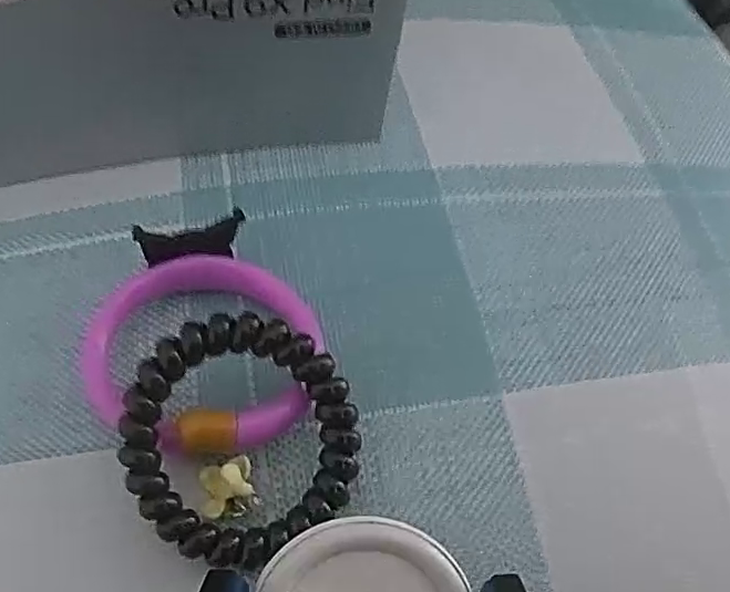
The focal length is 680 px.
Q: Find how much deeper the spot at (x=700, y=286) is than the spot at (x=222, y=282) in this image.
(A) 2.5 cm
(B) 1.3 cm
A: A
Q: Tell which is farther away: the grey box near (x=73, y=74) or the spot at (x=223, y=585).
(A) the spot at (x=223, y=585)
(B) the grey box near (x=73, y=74)
A: B
Q: How far back from the lens is the spot at (x=6, y=219)?
(A) 60.2 cm
(B) 17.4 cm
(C) 32.4 cm
A: B
Q: How far back from the lens is the spot at (x=218, y=415)?
(A) 13.4 cm
(B) 21.9 cm
A: A
Q: What's the distance between the spot at (x=223, y=585) and the grey box near (x=73, y=74)?
(A) 23.6 cm
(B) 3.6 cm
(C) 6.8 cm
(D) 12.6 cm
A: D
Q: Could you estimate how far the spot at (x=569, y=360) is from the camera?
(A) 16.9 cm
(B) 9.6 cm
A: A
Q: Report the depth value at the spot at (x=216, y=292).
(A) 34.3 cm
(B) 16.7 cm
(C) 70.4 cm
A: B
